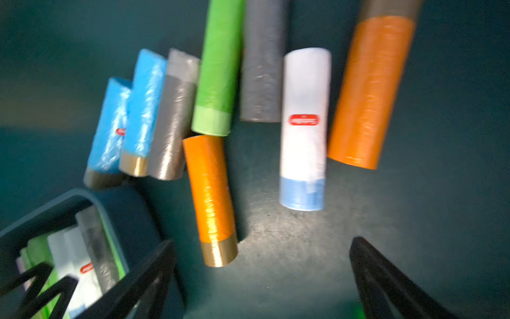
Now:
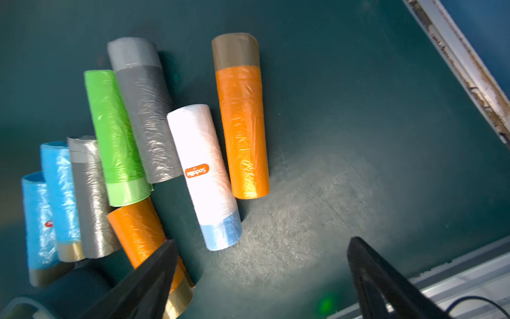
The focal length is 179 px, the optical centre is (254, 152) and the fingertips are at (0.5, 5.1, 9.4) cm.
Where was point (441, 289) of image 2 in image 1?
out of view
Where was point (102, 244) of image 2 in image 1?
[167, 168]
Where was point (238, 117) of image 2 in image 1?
[379, 74]
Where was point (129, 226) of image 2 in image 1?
[205, 156]
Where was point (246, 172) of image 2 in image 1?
[366, 137]
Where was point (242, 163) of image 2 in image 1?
[364, 125]
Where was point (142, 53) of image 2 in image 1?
out of view
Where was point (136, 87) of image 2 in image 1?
[270, 13]
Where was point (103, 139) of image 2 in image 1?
[210, 60]
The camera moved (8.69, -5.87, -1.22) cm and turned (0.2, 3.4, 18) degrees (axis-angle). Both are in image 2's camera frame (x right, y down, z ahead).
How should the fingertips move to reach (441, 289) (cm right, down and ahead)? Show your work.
Same point in image 1: out of view, so can't triangulate
Depth ≈ 18.6 cm
Right of the camera ≈ 19.5 cm
Down from the camera ≈ 13.3 cm
Offset = (right, down, depth) - fingertips = (19.5, 13.3, 18.6) - (0.5, 5.1, 9.4) = (19.0, 8.2, 9.2) cm
Would the fingertips close on that exact spot? no
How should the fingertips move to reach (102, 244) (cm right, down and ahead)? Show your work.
Same point in image 1: (167, 168)
Lens distortion: small
Without the rotation = (167, 168) rotated by (-0.2, -3.4, -18) degrees = (163, 198)
Shift in x = 163 - 102 = 61 px
Pixels from centre = 163 - 254 = -91 px
Depth = (focal length * move right - pixels from centre * move ahead) / shift = (179 * 8.69 - (-91) * (-1.22)) / 61 = (1555.51 - 111.02) / 61 = 1444.49 / 61 = 23.7 cm
Right of the camera ≈ -20.1 cm
Down from the camera ≈ 11.5 cm
Offset = (right, down, depth) - fingertips = (-20.1, 11.5, 23.7) - (0.5, 5.1, 9.4) = (-20.6, 6.4, 14.3) cm
Would the fingertips close on that exact spot? no
